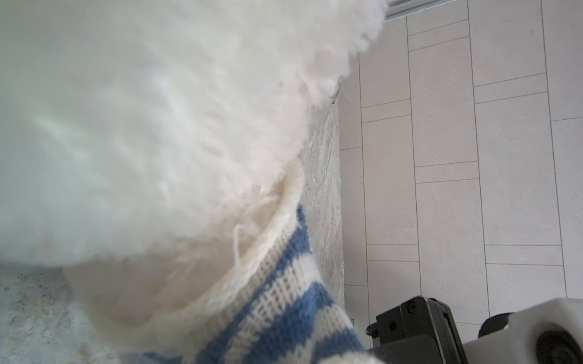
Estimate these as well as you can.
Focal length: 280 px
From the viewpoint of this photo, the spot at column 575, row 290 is 52.0cm away.
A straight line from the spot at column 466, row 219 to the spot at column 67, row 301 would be 69.2cm long.
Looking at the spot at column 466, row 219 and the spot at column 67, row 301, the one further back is the spot at column 466, row 219.
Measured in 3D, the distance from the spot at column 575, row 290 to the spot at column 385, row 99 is 54.1cm.
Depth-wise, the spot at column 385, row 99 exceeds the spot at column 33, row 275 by 57.3cm.
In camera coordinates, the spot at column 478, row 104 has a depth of 62.4cm.
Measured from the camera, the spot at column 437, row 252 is 62.6cm away.
